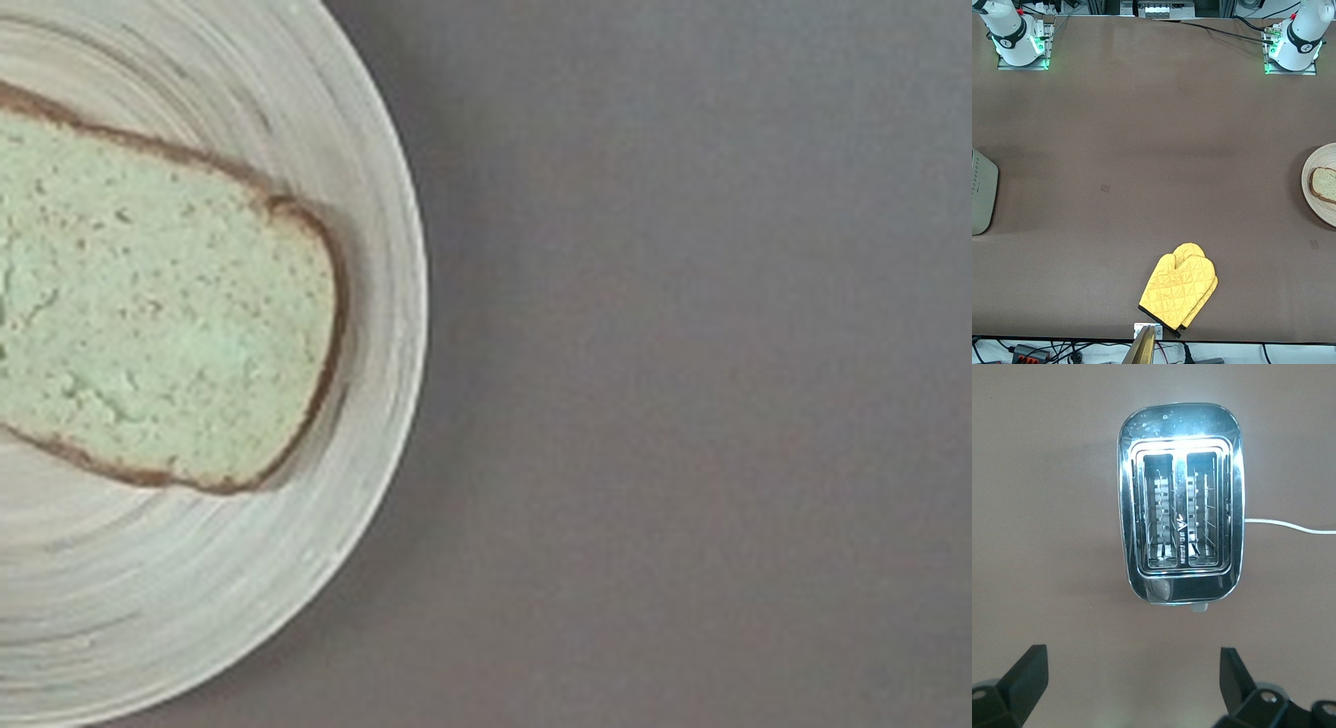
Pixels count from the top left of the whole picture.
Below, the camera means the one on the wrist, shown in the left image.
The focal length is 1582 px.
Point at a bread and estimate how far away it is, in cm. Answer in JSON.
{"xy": [115, 291], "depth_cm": 52.0}
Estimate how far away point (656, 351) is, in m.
0.55
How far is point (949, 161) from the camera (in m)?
0.53
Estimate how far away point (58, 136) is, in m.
0.51
